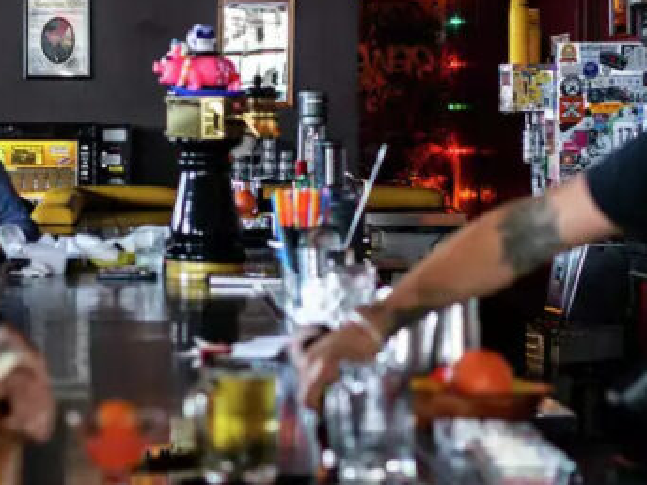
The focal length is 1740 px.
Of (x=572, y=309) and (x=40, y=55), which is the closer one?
(x=572, y=309)

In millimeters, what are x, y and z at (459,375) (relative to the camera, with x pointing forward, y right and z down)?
(2452, 189, 184)

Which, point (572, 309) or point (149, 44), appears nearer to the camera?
point (572, 309)

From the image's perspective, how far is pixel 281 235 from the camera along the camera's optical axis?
4.21 metres

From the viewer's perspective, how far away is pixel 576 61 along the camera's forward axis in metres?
8.19

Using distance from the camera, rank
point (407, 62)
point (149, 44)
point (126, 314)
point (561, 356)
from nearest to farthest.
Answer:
1. point (126, 314)
2. point (561, 356)
3. point (149, 44)
4. point (407, 62)

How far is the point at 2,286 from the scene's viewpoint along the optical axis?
465 centimetres

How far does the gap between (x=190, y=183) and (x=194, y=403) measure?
264cm

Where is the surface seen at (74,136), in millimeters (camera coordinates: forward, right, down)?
(10800, -1559, -665)

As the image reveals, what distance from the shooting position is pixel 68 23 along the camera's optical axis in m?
11.1

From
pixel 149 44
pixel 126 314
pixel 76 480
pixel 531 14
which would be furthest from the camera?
pixel 149 44

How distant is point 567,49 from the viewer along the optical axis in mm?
8199

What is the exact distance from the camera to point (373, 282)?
3239 mm

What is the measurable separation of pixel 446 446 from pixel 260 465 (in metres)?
0.33

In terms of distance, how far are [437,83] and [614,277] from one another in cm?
871

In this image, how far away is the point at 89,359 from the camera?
314 cm

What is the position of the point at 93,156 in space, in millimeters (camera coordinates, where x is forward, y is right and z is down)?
(10866, -1449, -538)

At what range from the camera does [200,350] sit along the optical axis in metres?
3.17

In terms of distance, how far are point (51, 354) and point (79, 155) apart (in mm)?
7645

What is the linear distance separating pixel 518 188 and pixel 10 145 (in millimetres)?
4185

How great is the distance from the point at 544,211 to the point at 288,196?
6.25 feet

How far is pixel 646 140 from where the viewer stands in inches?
101

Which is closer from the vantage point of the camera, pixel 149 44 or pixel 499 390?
pixel 499 390
